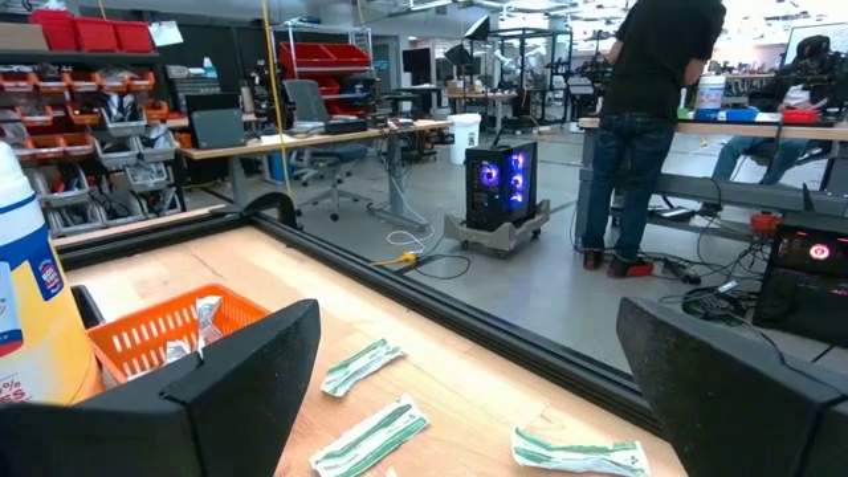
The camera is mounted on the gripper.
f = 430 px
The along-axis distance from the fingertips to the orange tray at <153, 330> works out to 0.226 m.
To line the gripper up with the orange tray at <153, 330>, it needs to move 0.252 m to the left.
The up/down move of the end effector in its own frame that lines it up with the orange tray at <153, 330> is 0.151 m down.
